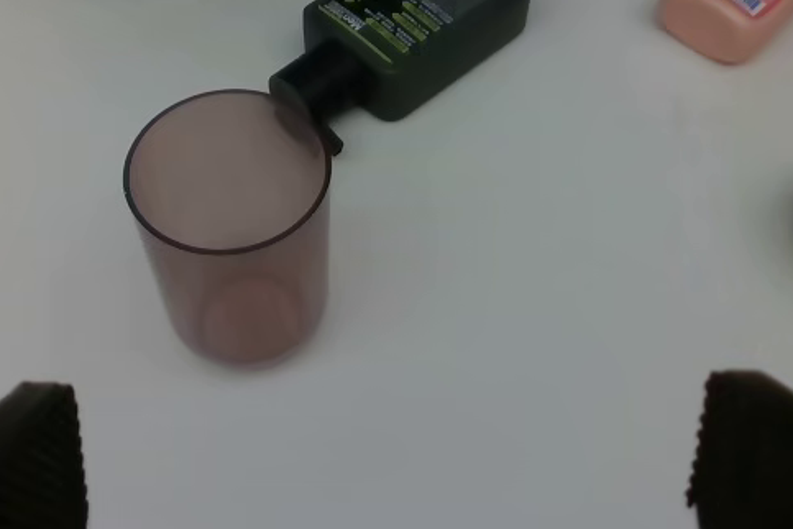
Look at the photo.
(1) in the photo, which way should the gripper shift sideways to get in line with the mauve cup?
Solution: left
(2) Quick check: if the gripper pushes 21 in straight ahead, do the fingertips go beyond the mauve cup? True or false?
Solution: true
